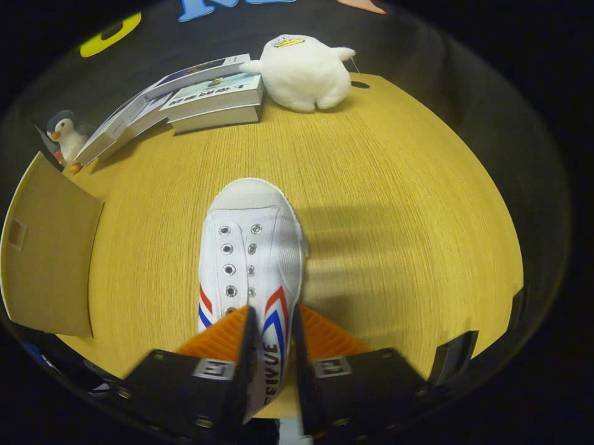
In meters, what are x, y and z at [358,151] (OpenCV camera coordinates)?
(0.088, -0.113, 0.259)

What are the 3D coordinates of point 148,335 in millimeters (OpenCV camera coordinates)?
(-173, 156, 156)

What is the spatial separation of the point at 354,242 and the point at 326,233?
3.2 cm

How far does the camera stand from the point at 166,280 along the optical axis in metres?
0.19

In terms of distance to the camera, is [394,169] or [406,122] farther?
[406,122]

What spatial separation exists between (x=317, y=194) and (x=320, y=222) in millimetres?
39

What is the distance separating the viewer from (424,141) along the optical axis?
27.6cm

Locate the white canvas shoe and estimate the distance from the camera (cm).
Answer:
(249, 259), 14.1 cm

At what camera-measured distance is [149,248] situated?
0.668 ft

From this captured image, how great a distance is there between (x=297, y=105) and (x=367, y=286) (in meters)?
0.32

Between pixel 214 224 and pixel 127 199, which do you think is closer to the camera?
pixel 214 224

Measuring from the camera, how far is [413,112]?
0.32m

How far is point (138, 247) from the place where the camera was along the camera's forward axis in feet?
0.67

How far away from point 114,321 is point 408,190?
44.5 cm

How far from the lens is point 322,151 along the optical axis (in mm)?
259

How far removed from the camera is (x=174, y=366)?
53mm

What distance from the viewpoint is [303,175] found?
242 mm

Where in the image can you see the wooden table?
(396, 204)

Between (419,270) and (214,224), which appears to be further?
(419,270)
